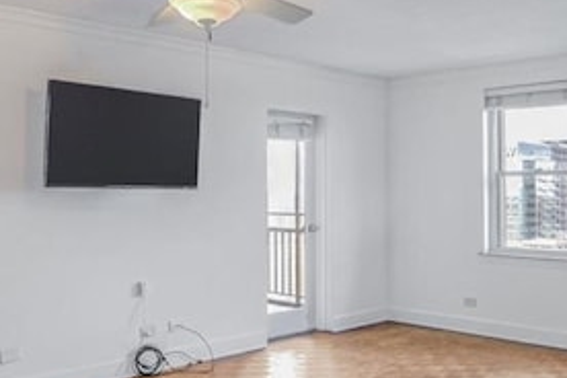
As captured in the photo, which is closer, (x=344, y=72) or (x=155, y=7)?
(x=155, y=7)

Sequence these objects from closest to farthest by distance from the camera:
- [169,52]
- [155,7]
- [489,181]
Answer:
[155,7] < [169,52] < [489,181]

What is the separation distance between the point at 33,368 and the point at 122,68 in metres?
2.05

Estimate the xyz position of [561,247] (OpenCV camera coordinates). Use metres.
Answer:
(2.36, 0.49, 5.90)

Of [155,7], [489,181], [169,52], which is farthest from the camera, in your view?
[489,181]

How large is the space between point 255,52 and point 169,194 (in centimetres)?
135

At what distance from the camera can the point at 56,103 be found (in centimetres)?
443

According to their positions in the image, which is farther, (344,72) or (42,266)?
(344,72)

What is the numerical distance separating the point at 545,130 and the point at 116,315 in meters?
3.79

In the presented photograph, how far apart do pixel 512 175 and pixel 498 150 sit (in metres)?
0.26

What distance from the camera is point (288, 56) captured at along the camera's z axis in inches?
233

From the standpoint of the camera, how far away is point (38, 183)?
15.4 ft

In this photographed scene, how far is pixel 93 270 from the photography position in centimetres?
496

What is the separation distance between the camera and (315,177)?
6.58 m

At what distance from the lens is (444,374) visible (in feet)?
16.4

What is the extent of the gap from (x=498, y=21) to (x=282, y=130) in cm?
238

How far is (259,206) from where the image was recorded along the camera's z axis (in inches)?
234

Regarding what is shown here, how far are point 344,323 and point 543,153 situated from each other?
2.37 m

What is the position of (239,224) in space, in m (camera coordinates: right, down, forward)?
(-0.34, 0.29, 5.81)

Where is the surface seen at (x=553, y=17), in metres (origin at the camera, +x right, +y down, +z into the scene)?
(1.74, -1.10, 4.46)

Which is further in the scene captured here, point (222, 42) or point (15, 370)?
point (222, 42)

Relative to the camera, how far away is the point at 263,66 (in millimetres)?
5957

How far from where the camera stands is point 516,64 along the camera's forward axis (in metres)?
6.01
